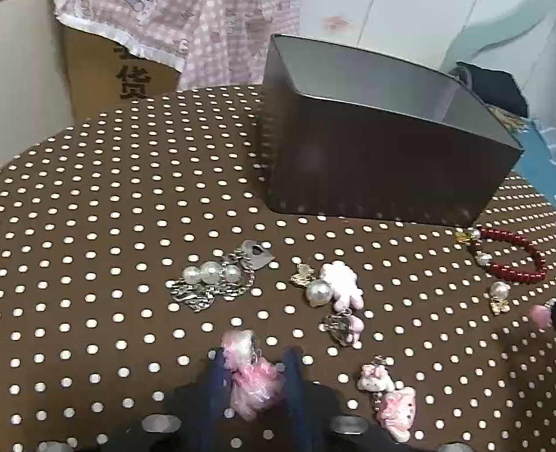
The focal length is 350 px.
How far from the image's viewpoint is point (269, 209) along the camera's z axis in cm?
18.8

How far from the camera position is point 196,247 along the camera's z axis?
162 mm

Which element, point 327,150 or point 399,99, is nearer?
point 327,150

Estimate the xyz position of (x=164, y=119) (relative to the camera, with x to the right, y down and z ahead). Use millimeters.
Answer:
(-79, -77, 234)

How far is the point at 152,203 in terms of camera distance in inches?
6.95

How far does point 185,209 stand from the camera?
0.583 feet

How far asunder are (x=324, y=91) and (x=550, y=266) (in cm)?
21.8

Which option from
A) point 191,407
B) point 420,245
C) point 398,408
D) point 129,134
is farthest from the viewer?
point 129,134

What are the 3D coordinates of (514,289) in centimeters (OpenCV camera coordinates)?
(15.3, 3.5, 18.7)

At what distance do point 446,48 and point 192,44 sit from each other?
118.3cm

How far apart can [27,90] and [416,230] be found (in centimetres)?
93.0

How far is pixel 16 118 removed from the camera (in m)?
0.673

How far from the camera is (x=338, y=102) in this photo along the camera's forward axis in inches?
5.57

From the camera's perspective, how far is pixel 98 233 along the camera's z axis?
0.157m

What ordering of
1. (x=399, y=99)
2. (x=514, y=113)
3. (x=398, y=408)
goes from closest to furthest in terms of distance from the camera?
(x=398, y=408), (x=399, y=99), (x=514, y=113)

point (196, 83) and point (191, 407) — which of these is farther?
point (196, 83)

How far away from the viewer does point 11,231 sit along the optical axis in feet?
0.481

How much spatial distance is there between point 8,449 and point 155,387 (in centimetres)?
6.6

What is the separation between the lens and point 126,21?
0.664 m

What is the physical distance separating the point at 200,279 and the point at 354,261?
0.077 metres

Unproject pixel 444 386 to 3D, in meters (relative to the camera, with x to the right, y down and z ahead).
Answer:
(0.077, 0.070, 0.135)

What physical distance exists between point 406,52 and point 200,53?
107.3 cm

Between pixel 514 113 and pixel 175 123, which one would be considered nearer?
pixel 175 123
